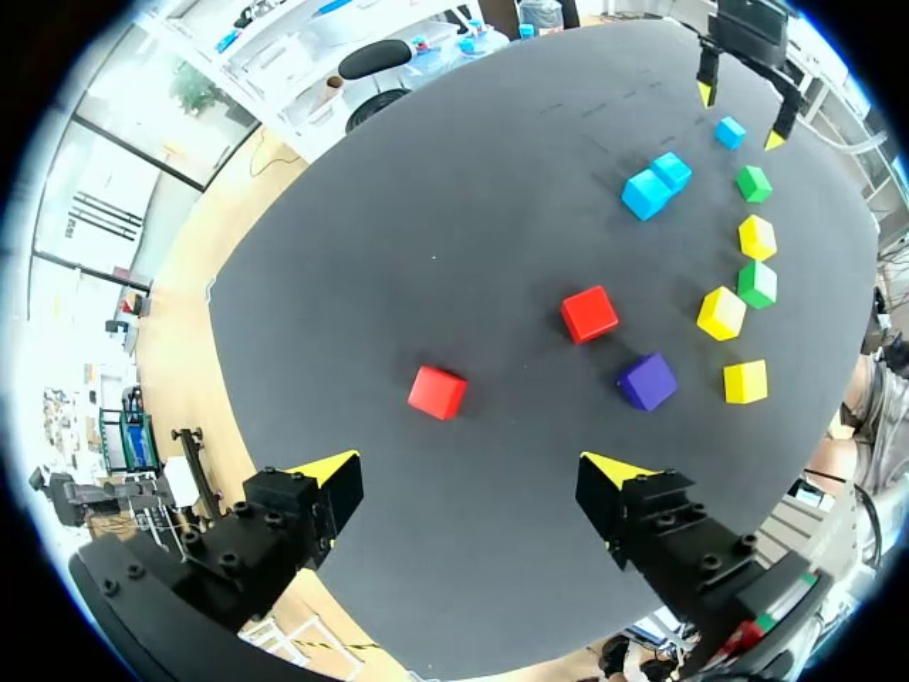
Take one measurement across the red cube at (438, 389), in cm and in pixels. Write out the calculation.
Actual size ≈ 3.3 cm
Opposite edges: (429, 415), (445, 373)
Apparent size = √((445 - 429)² + (415 - 373)²) = 45 px
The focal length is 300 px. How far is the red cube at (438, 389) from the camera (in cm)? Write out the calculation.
Distance = focal length × actual size / apparent size = 300 × 3.3 / 45 = 22.0 cm
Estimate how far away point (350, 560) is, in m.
0.239
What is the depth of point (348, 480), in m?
0.096
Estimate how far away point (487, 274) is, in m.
0.242
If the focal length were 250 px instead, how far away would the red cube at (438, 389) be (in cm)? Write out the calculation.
Distance = focal length × actual size / apparent size = 250 × 3.3 / 45 = 18.3 cm
